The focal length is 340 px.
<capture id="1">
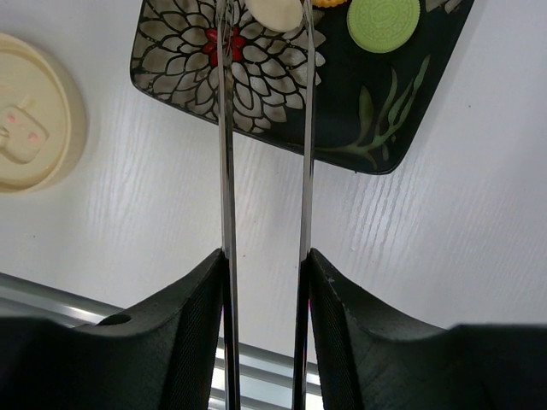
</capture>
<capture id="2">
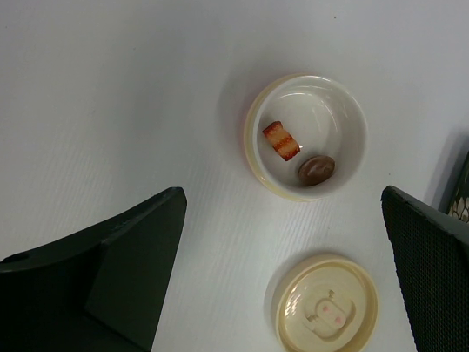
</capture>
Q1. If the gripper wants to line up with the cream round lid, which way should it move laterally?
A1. right

